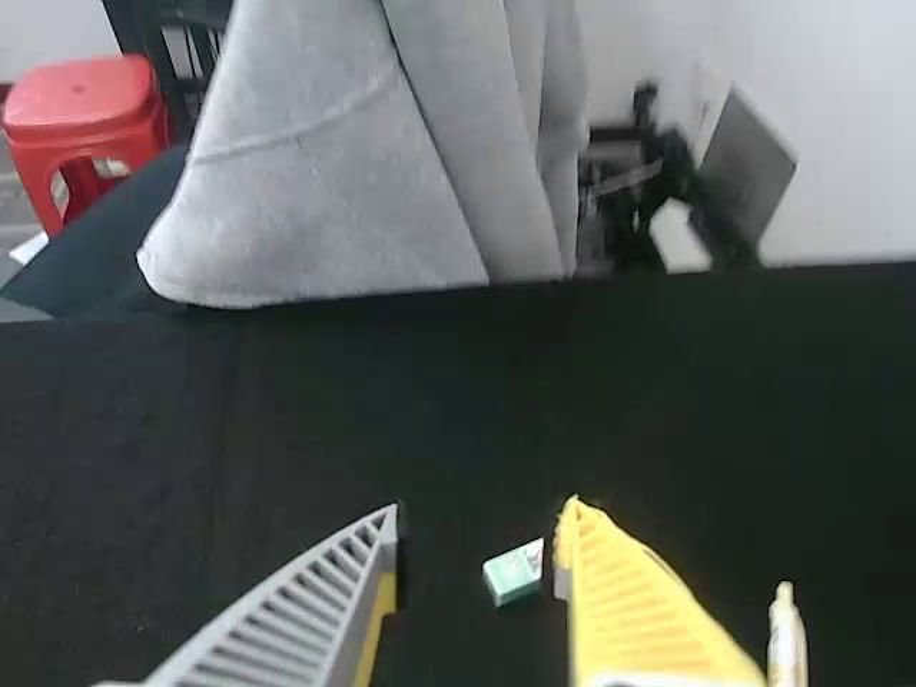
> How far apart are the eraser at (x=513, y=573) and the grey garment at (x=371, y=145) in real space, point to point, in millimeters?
218 millimetres
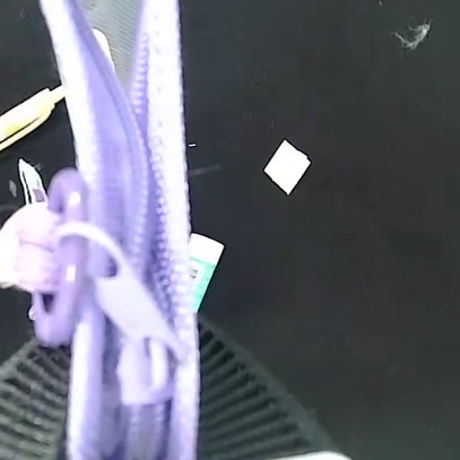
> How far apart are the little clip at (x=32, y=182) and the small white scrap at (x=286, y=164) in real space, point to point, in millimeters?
152 millimetres
